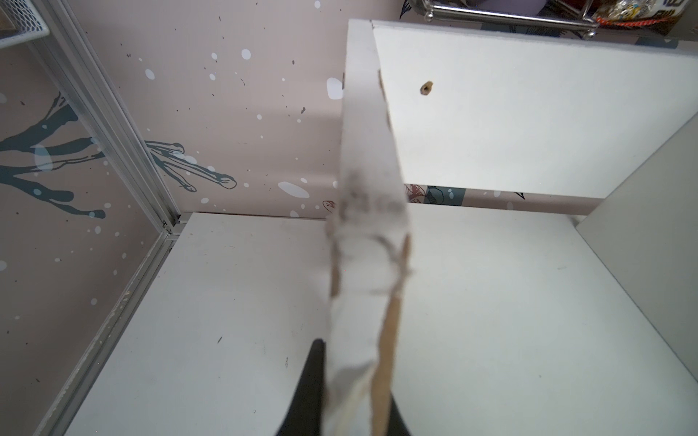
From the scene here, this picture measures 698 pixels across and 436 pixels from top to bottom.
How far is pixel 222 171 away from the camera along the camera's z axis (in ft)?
1.545

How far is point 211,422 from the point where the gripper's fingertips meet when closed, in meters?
0.312

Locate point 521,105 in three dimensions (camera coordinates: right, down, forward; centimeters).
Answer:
(10.6, -6.0, 14.6)

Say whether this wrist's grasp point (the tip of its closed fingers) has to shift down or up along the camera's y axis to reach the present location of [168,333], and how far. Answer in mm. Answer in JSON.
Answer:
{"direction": "down", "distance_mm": 112}

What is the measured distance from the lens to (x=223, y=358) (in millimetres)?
337

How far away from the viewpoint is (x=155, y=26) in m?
0.320

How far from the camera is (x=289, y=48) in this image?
0.345 m

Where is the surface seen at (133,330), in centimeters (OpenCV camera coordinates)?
(-30.6, 16.0, 35.4)

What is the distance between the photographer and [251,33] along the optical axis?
0.331m

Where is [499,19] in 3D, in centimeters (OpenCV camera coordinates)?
(11.0, -12.9, 17.3)

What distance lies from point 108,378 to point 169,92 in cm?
38.0

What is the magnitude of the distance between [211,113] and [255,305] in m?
0.298

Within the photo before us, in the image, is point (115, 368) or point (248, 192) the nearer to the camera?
point (115, 368)

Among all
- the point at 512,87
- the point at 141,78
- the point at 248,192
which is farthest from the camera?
the point at 248,192

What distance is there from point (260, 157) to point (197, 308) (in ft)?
0.845

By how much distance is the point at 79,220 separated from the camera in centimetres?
35.8

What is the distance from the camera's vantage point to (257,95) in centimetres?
38.5

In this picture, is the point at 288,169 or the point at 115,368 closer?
the point at 115,368

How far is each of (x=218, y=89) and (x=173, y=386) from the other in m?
0.392

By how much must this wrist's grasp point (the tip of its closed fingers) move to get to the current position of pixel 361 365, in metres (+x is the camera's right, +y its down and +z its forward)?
(0.003, -0.021, -0.044)

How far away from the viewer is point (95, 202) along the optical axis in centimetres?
38.1

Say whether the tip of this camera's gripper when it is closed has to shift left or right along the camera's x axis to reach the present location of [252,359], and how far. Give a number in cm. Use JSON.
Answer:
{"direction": "left", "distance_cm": 12.8}

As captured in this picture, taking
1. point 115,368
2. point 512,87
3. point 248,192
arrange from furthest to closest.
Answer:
point 248,192 > point 115,368 > point 512,87

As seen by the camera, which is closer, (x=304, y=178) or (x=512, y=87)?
(x=512, y=87)

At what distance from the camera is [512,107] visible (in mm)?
148

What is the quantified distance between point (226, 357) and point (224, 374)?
0.020 m

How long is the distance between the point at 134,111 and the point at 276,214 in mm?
284
